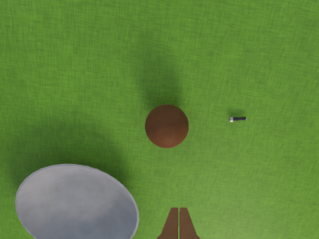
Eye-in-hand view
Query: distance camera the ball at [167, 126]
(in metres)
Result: 0.316 metres
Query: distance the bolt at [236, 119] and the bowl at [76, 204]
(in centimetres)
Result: 27.6 centimetres
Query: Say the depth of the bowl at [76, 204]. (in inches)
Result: 17.3 inches
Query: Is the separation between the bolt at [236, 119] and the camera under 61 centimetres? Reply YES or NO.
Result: YES
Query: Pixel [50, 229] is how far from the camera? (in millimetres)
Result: 444 millimetres
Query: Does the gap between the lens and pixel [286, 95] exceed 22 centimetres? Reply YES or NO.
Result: YES
